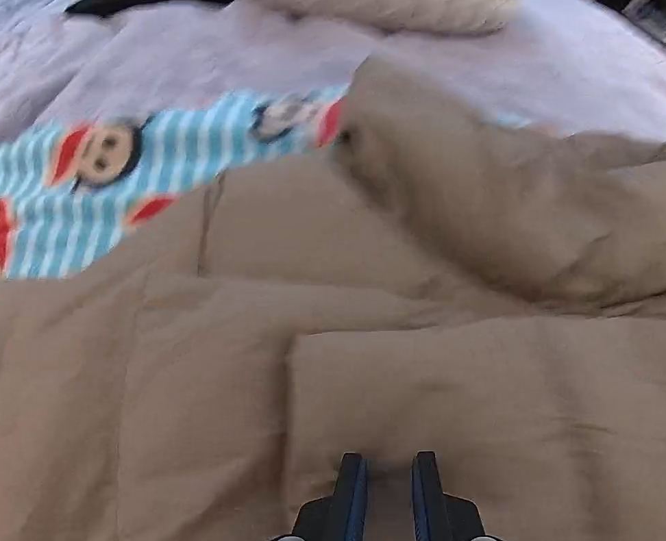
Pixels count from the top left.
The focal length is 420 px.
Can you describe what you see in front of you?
A large tan cloth item, which looks like clothing, lies spread out and partly folded beneath your dark gripper fingers. Behind it is a blue and white striped fabric with cartoon faces and red accents, resting on a pale, soft-looking surface. A cream object and something black are partly visible at the top edge.

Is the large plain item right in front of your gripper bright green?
No, the large plain item in front of the gripper is tan.

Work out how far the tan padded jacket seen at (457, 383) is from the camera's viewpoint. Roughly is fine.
0.14 metres

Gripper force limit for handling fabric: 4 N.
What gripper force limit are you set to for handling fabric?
4 N

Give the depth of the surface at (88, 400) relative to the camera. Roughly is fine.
0.13 metres

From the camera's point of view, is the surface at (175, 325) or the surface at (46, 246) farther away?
the surface at (46, 246)

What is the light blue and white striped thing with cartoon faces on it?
A piece of patterned fabric

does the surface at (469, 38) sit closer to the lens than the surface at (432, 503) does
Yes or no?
no

